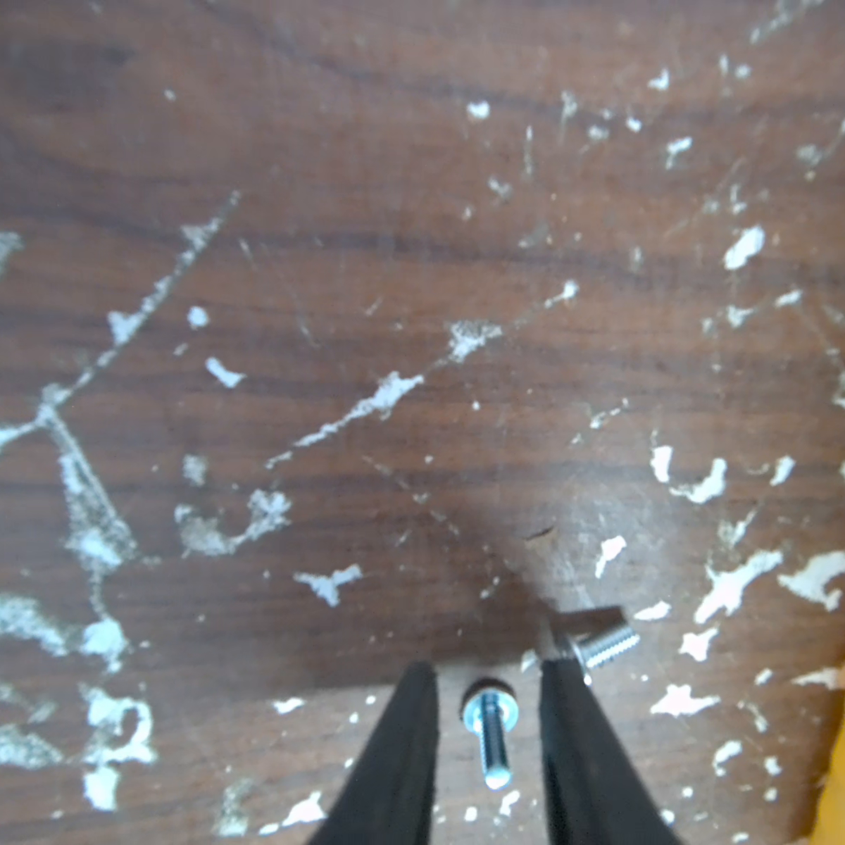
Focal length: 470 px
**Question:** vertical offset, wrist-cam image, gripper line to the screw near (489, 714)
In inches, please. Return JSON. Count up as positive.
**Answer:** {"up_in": -0.4}

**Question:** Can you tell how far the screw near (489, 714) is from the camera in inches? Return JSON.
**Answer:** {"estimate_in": 3.9}

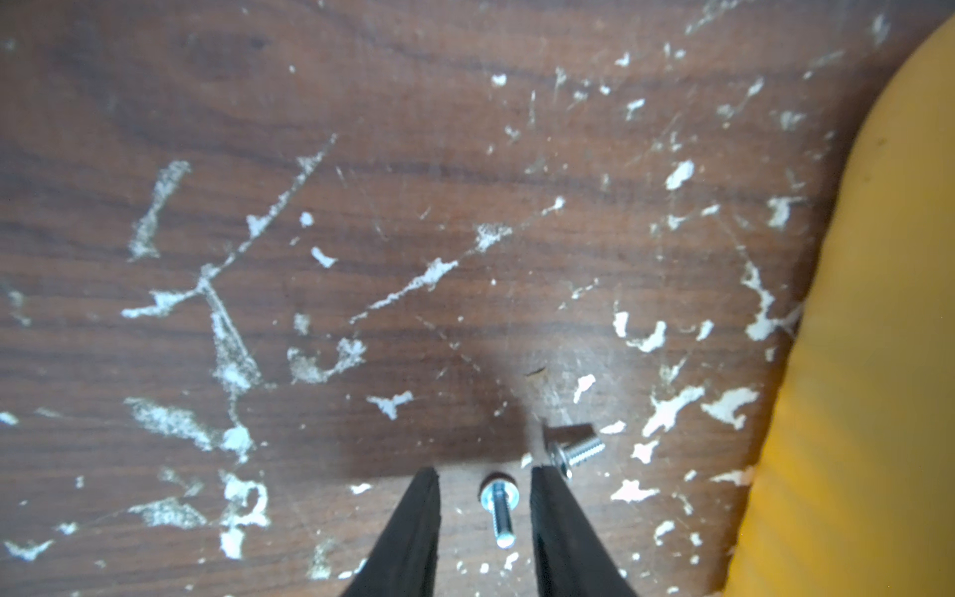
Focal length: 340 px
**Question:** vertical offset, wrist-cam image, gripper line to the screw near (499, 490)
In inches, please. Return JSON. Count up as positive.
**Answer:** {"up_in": -0.4}

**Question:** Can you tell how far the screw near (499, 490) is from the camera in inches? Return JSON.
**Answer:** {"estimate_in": 4.1}

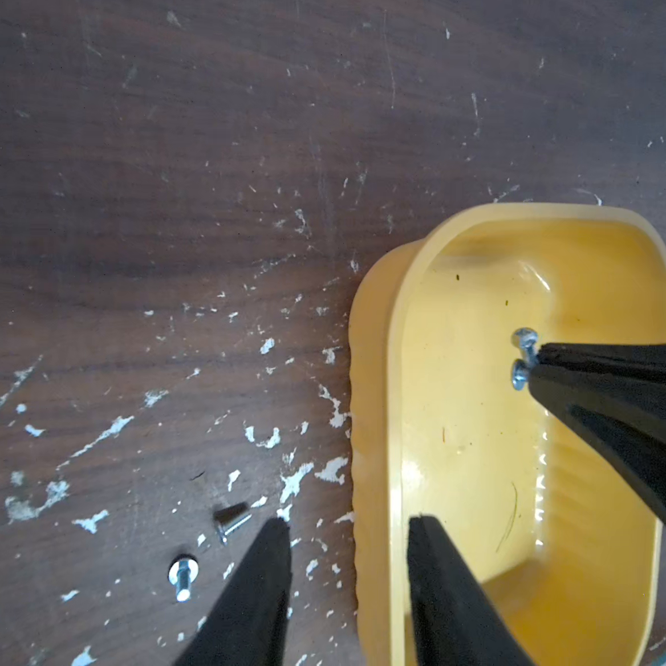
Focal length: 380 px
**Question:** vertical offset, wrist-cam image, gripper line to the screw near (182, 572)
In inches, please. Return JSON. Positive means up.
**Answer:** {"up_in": -3.3}

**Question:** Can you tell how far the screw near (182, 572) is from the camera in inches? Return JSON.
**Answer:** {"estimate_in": 6.8}

